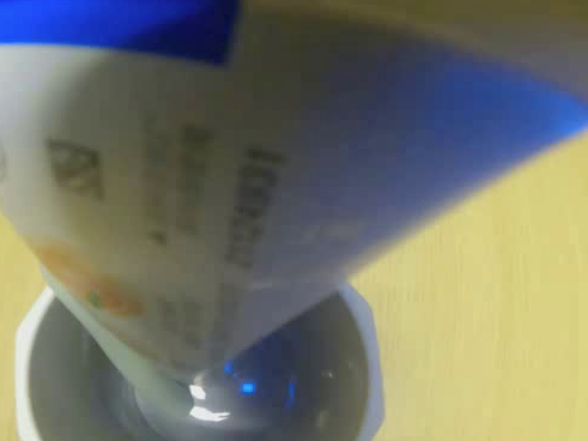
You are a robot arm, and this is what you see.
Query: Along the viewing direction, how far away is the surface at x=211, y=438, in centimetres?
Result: Looking through the camera, the surface at x=211, y=438 is about 11.8 centimetres away.
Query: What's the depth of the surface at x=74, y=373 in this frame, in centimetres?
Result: The camera sees the surface at x=74, y=373 at a depth of 8.4 centimetres.
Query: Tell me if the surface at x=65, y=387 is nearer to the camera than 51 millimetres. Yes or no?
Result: No.
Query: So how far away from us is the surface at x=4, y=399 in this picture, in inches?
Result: The camera sees the surface at x=4, y=399 at a depth of 4.8 inches.
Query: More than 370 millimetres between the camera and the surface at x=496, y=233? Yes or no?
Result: No.
